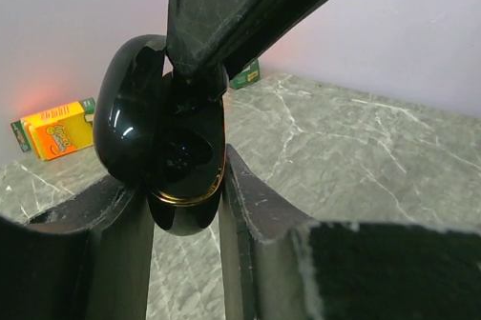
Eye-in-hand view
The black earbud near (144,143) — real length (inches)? 2.2
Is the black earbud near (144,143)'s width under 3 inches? yes
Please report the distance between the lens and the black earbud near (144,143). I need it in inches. 3.7
